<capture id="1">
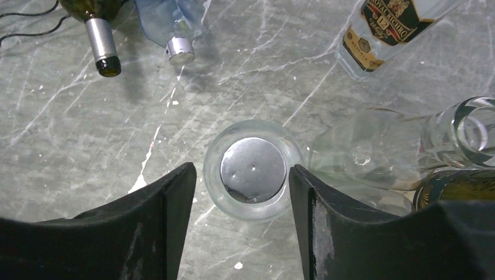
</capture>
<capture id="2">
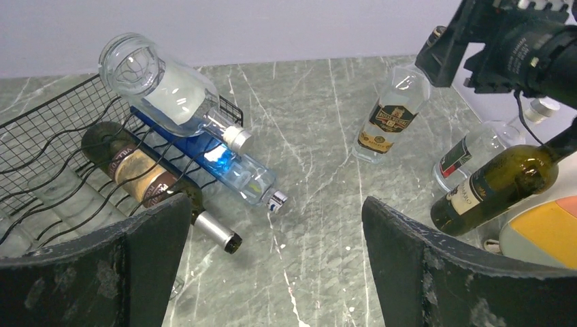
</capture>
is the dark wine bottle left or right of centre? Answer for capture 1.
Left

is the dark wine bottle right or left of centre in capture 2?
Right

